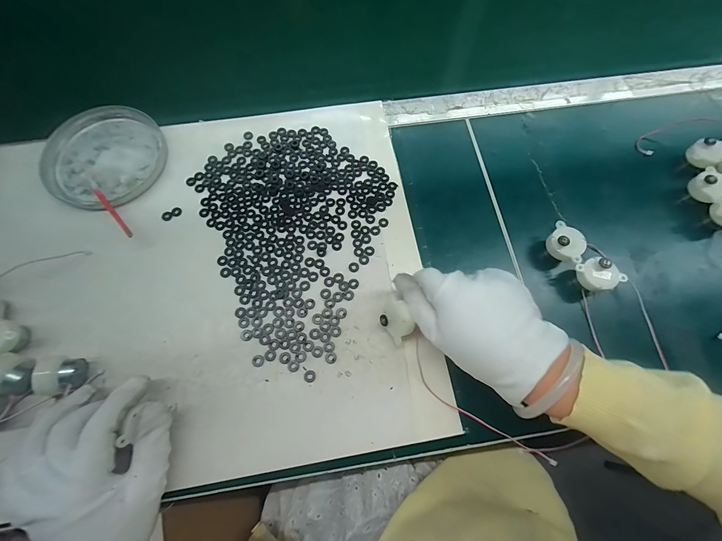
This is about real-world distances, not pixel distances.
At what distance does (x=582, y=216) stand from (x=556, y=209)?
2.9 cm

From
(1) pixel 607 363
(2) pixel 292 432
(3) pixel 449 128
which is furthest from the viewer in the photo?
(3) pixel 449 128

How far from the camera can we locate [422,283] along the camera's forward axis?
26.1 cm

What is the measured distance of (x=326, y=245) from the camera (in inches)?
12.57

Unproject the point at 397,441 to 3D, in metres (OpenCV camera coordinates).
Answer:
(0.032, 0.148, 0.263)

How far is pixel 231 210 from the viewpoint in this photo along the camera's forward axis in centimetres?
32.9

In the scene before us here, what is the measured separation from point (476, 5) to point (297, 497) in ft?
3.275

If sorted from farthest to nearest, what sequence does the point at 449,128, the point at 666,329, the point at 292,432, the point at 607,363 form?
the point at 449,128 → the point at 666,329 → the point at 292,432 → the point at 607,363

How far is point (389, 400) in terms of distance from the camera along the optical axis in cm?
27.3

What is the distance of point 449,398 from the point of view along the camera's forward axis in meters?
0.273

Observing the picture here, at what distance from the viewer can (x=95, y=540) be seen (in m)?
0.208

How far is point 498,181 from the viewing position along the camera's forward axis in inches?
13.66

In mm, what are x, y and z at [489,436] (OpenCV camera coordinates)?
(112, 145, 264)

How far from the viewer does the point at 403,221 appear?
328 millimetres

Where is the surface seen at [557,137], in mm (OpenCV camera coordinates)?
(234, -158, 361)

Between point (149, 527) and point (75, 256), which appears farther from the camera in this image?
point (75, 256)

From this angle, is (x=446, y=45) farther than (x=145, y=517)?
Yes

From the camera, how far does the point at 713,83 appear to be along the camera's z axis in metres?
0.389

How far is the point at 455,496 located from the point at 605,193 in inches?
13.99

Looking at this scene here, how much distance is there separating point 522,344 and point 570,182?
23.1 centimetres

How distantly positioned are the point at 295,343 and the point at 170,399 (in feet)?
0.384

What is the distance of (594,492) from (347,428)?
3.391ft

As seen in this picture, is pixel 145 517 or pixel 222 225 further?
pixel 222 225
